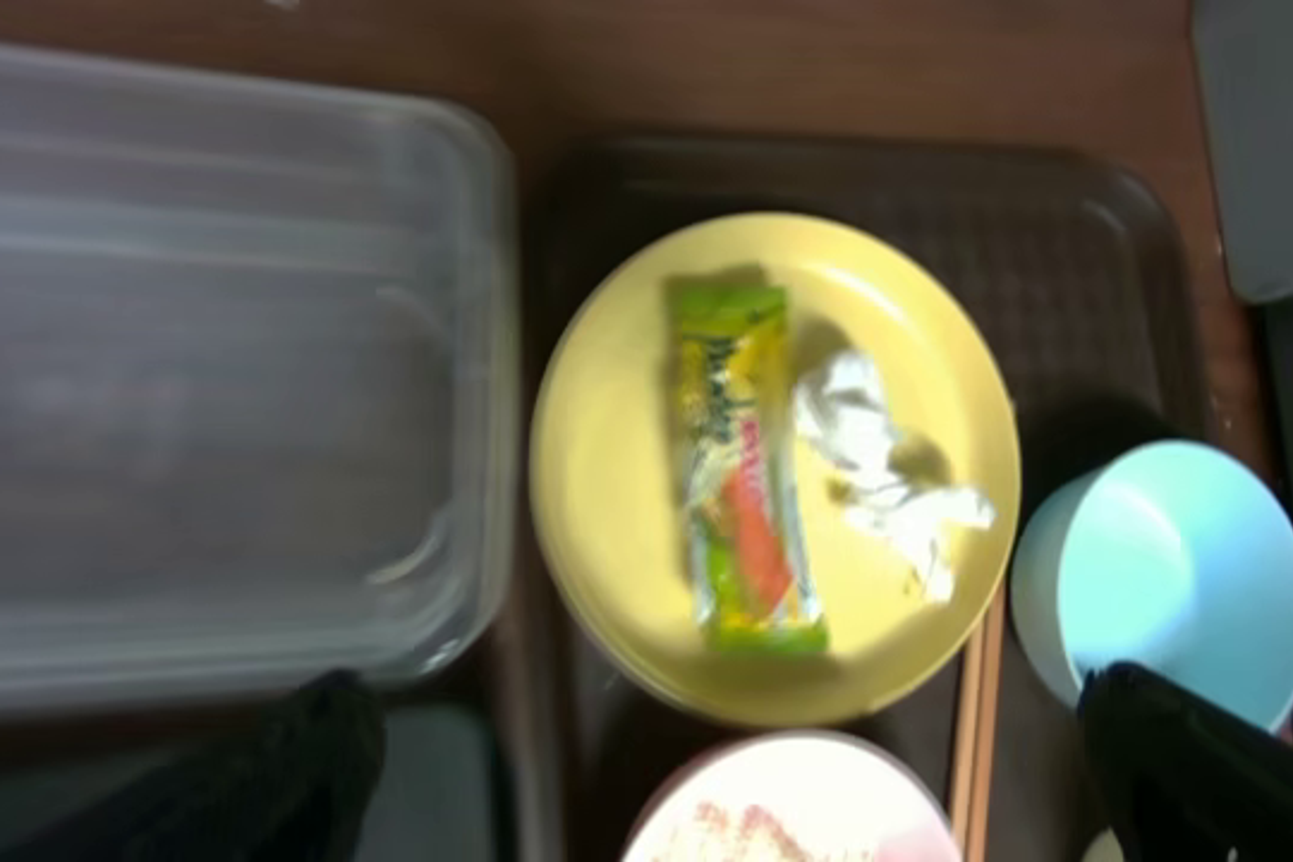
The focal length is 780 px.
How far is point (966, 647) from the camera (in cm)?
30.8
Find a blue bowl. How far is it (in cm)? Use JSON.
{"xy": [1160, 583], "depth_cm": 33.4}
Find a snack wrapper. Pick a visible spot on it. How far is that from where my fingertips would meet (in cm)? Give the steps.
Where the fingertips would meet: pixel (719, 707), depth: about 9.5 cm
Snack wrapper: pixel (755, 597), depth: about 27.3 cm
Ahead = object depth - fingertip depth = 27.3 - 9.5 = 17.8 cm
Right of the fingertips: about 1.1 cm
Down from the fingertips: about 2.4 cm
Straight-line distance = sqrt(ahead^2 + right^2 + down^2) = sqrt(17.8^2 + 1.1^2 + 2.4^2) = 18.0 cm
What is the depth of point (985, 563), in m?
0.297
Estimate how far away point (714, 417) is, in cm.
27.9
